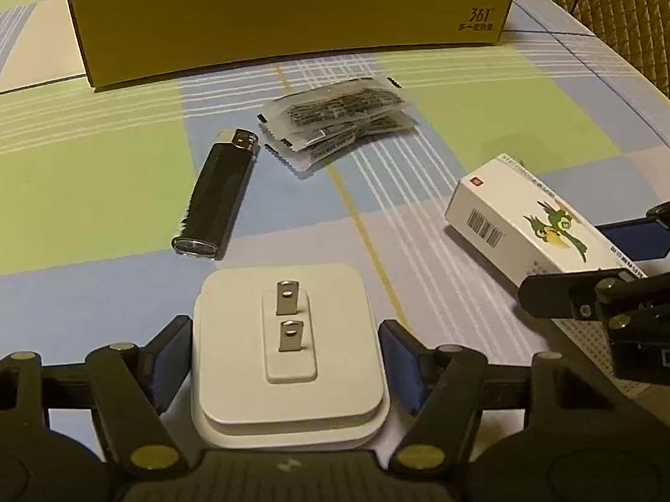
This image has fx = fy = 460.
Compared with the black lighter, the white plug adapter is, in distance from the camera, closer.
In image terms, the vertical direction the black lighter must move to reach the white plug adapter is down.
